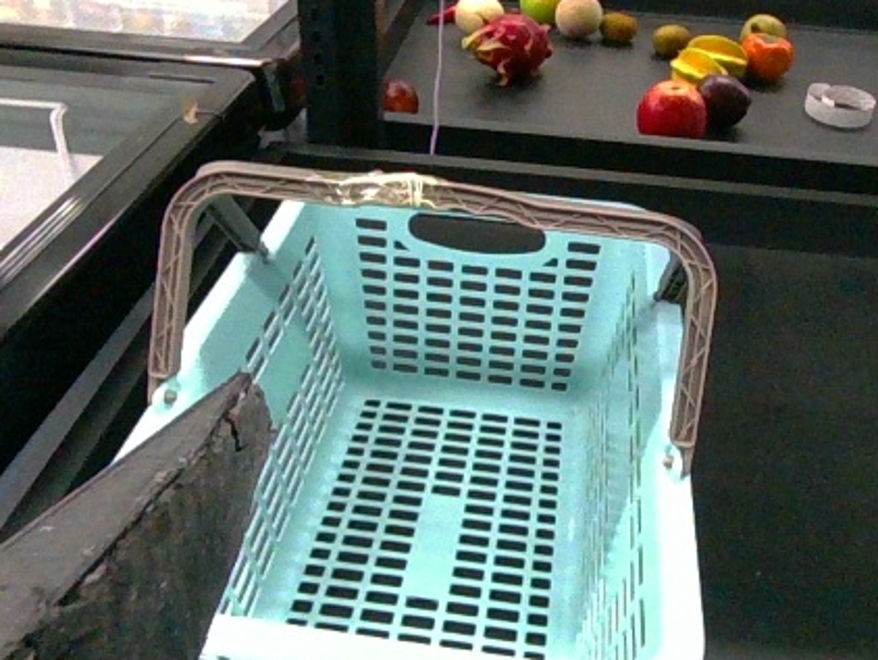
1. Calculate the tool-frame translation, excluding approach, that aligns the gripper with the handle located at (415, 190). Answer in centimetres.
Left 5.8 cm and down 11.3 cm
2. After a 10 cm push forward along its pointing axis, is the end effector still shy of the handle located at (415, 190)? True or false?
True
